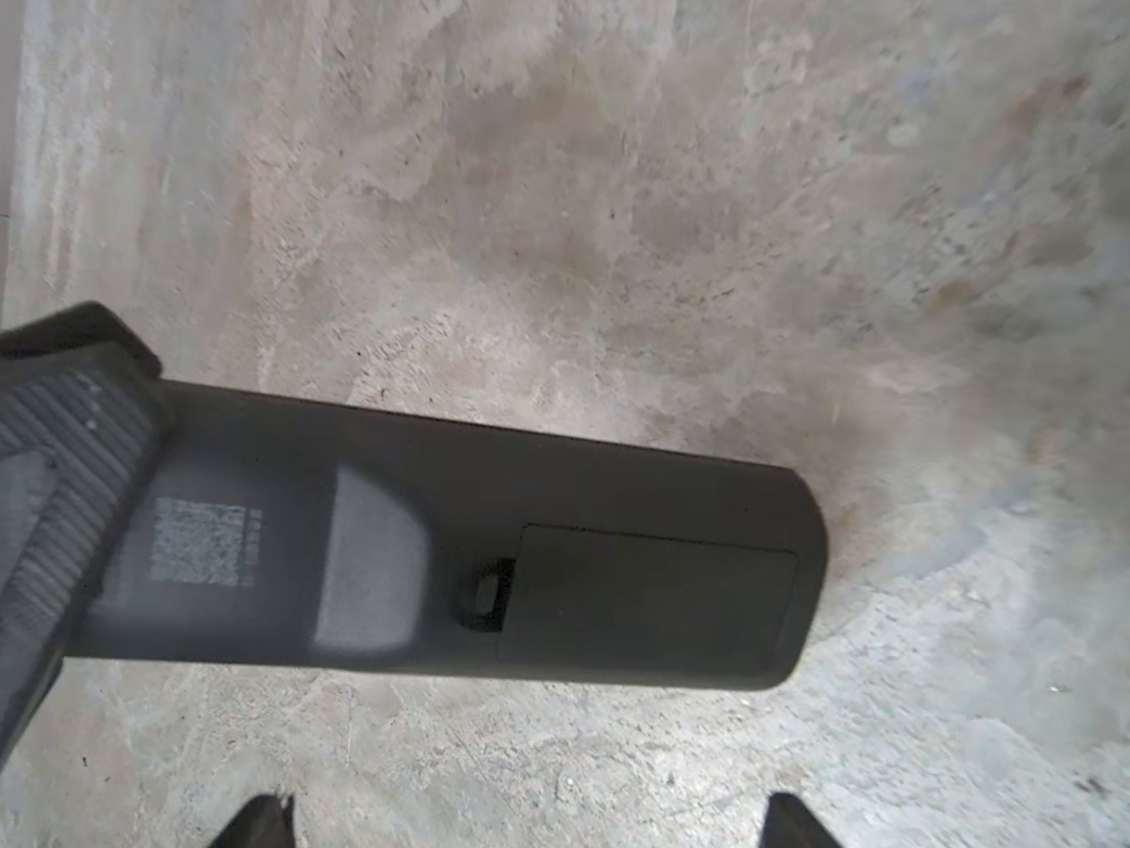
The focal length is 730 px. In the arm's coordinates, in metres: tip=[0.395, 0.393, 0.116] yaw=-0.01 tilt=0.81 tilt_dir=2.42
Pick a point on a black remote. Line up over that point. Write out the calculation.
Black remote: at (462, 555)
Where the gripper would land: (748, 665)
Error right in the picture ≈ -0.019 m
Error up in the picture ≈ 0.031 m
Picture right, in the arm's axes = (cos(yaw), sin(yaw)) = (cos(-0.01), sin(-0.01)) = (1.000, -0.010)
Picture up, in the arm's axes = (-sin(yaw), cos(yaw)) = (0.010, 1.000)
Move = error right · picture right + error up · picture up = -0.019 · (1.000, -0.010) + 0.031 · (0.010, 1.000) = (-0.019, 0.031) m
Goal = tip + move = (0.395, 0.393) + (-0.019, 0.031) = (0.376, 0.424) m
Distance to move = √((-0.019)² + 0.031²) = 0.036 m
Lined up already (within 0.02 m)? 0.036 ≥ 0.02, so no
